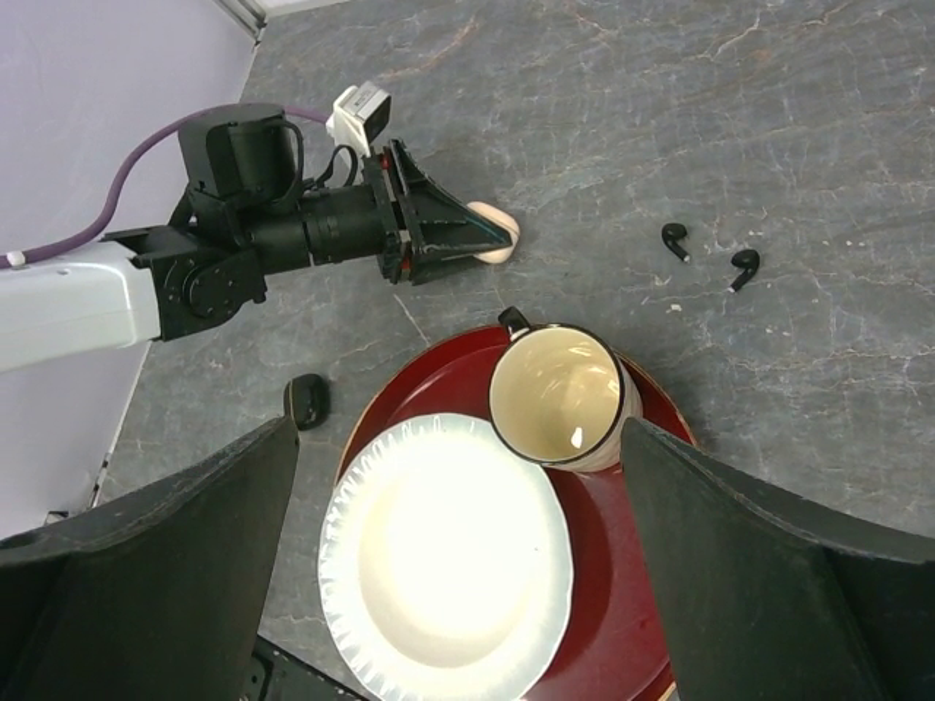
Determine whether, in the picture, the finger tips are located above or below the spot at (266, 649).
above
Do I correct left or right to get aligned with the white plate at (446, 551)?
left
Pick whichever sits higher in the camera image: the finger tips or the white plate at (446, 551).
the finger tips
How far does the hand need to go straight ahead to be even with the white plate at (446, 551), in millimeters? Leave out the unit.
86
